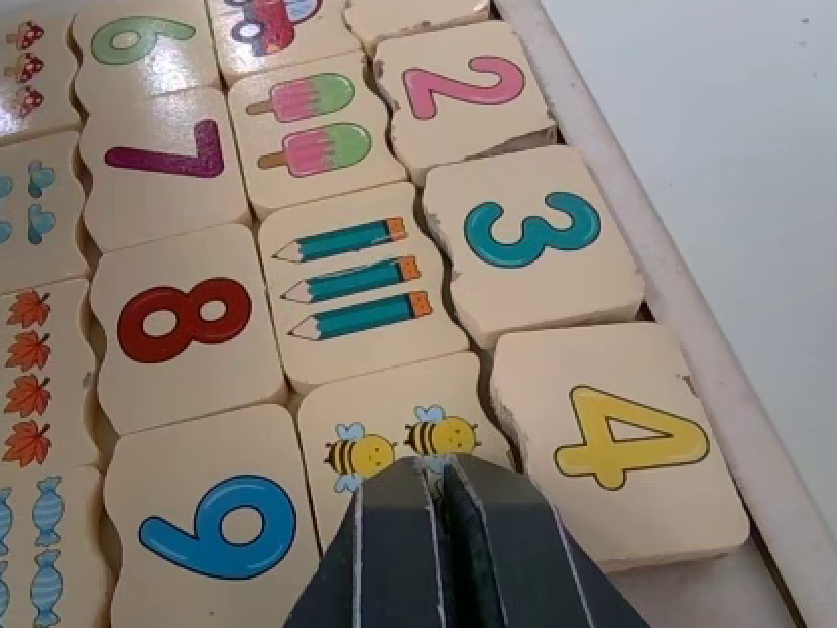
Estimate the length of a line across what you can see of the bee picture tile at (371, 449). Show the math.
Physical size ≈ 2.7 cm
Edge pixels: (307, 473), (485, 408)
Size in pixels = √((485 - 307)² + (473 - 408)²) = 189 px
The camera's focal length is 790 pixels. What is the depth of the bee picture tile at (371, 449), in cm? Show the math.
Depth = focal length · physical size / size in pixels = 790 · 2.7 / 189 = 11.3 cm
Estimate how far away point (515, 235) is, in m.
0.12
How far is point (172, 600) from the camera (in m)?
0.10
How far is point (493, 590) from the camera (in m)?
0.07
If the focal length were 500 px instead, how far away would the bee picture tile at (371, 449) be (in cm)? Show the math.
Depth = focal length · physical size / size in pixels = 500 · 2.7 / 189 = 7.1 cm
